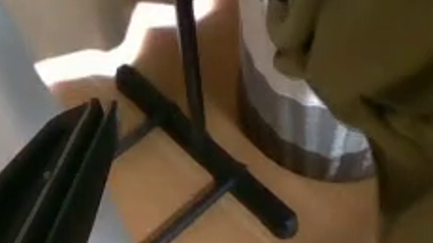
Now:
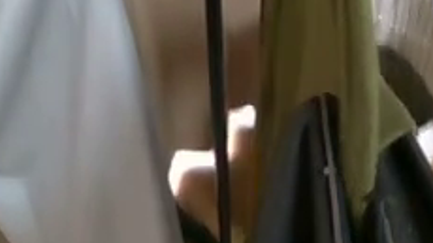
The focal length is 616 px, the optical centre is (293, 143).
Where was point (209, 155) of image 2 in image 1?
[181, 10]
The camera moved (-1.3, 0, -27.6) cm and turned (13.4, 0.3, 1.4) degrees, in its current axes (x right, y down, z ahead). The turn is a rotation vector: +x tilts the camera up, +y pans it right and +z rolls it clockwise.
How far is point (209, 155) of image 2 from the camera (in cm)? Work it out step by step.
Same point in image 1: (181, 10)
Lens distortion: small
With the camera's turn undone = (181, 10) rotated by (-13.4, -0.3, -1.4) degrees = (179, 159)
Disparity in x = 179 - 209 = -30 px
Pixels from centre = 179 - 293 = -114 px
Depth = (focal length * move right - pixels from centre * move ahead) / disparity = (616 * (-1.3) - (-114) * (-27.6)) / (-30) = (-800.8 - 3146.4) / (-30) = -3947.2 / (-30) = 131.6 cm
